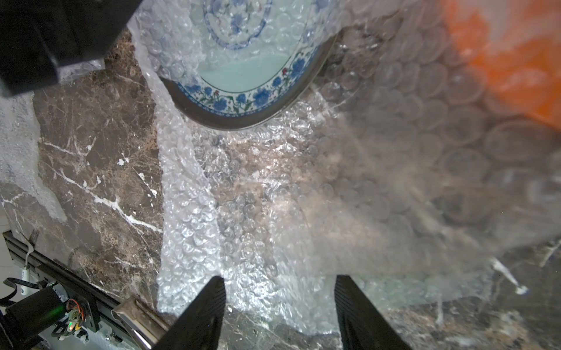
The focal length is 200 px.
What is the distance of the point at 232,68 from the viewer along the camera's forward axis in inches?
5.47

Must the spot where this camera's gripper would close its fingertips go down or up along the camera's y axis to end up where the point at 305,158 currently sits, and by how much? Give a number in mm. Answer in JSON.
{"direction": "up", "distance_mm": 60}

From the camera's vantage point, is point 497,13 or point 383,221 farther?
point 383,221

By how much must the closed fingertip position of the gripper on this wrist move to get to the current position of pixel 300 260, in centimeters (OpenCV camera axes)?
(1.7, 1.4, 6.0)

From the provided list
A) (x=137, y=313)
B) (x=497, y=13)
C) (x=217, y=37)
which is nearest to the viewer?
(x=497, y=13)

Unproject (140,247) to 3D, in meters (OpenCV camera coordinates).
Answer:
(-0.174, 0.087, 0.247)

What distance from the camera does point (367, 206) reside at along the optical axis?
127 millimetres

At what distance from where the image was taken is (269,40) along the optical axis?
0.415ft

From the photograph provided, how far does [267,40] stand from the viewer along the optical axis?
0.127 m

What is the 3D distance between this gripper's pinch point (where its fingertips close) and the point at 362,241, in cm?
6.8

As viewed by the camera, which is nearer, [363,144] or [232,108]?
[363,144]

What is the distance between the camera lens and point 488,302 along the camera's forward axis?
111 millimetres

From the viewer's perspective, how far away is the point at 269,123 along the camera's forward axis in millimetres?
139

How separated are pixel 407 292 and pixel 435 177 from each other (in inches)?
2.87

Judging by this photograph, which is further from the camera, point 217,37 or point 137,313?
point 137,313

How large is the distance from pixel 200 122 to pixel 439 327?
20.5 cm

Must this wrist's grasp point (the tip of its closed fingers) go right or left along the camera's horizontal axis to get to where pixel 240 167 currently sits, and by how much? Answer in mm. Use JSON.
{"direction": "left", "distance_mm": 32}

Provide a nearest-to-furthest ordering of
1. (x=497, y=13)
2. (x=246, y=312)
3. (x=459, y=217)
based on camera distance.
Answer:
1. (x=497, y=13)
2. (x=459, y=217)
3. (x=246, y=312)

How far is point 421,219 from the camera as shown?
11.6cm

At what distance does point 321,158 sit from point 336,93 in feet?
0.128

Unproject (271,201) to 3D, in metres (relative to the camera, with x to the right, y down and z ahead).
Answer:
(-0.006, 0.020, 0.155)

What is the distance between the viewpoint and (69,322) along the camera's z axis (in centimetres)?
34.4

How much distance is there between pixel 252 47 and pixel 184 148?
0.103 m

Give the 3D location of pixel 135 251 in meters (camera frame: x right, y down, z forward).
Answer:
(-0.186, 0.094, 0.254)

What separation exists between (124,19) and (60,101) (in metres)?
0.272

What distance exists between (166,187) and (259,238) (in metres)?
0.111

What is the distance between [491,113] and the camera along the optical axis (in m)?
0.094
